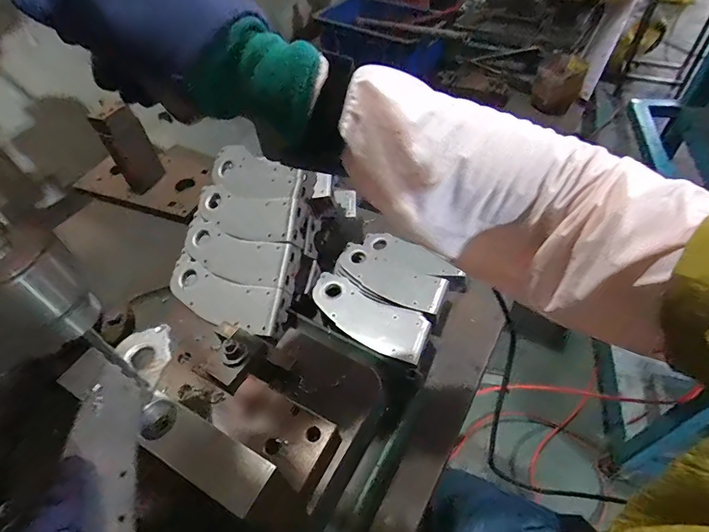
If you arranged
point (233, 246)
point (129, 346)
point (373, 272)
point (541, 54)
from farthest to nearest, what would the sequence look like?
point (541, 54)
point (373, 272)
point (233, 246)
point (129, 346)

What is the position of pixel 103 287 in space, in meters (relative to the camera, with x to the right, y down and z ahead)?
(-0.485, 0.041, 0.799)

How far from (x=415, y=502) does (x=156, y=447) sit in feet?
0.906

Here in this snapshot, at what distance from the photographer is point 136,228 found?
0.805 m

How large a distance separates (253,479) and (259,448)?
104mm

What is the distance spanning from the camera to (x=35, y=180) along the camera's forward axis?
1.076 meters

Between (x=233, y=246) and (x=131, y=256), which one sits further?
(x=131, y=256)

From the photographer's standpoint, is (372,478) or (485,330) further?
(485,330)

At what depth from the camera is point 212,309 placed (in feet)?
1.763

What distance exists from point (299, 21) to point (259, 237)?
53.69 inches

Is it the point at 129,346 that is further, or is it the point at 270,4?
the point at 270,4

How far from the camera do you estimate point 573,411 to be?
125.3cm

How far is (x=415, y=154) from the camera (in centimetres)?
26.5

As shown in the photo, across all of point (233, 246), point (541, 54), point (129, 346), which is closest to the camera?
point (129, 346)

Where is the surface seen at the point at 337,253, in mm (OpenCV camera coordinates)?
(-27, -21, 663)

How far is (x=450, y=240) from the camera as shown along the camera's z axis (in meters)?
0.307

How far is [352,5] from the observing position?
1.060 metres

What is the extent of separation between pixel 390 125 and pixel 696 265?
185mm

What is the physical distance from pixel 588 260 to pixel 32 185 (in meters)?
1.300

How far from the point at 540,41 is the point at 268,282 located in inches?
37.20

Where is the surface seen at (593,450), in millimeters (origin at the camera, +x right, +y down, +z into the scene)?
(651, 504, 1127)

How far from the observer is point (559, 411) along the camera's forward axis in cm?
128.2

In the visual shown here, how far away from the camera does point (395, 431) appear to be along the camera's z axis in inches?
17.95
